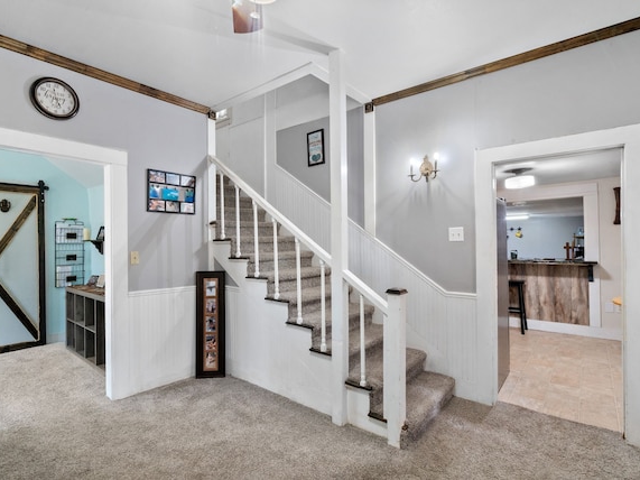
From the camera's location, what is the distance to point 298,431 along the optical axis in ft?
7.77

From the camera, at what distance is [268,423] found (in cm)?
247

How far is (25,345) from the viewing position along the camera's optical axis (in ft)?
13.8

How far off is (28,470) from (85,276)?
3.43 metres

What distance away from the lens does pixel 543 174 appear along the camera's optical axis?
5185 mm

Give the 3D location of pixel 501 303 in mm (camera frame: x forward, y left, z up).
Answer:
(3173, -1627, -569)

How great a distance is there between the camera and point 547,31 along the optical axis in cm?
239

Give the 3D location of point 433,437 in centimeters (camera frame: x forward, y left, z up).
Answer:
(233, -75, -131)

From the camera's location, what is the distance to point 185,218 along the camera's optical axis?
3.31 meters

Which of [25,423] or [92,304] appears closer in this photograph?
[25,423]

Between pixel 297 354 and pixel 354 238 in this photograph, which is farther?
pixel 354 238

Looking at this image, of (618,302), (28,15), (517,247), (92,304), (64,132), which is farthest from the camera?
(517,247)

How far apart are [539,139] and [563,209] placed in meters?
6.65

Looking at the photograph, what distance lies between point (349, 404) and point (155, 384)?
1775 millimetres

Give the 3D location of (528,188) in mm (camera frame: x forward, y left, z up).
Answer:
(6174, -3627, 890)

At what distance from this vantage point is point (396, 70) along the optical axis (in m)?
2.86

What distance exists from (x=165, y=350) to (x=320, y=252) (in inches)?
69.2

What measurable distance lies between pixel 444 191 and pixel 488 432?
1.86 meters

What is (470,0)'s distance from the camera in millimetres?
2048

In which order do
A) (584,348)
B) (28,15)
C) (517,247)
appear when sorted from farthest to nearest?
1. (517,247)
2. (584,348)
3. (28,15)

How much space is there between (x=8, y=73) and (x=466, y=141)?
3.40 meters

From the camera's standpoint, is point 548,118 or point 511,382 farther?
point 511,382

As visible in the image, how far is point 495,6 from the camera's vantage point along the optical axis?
2109 millimetres
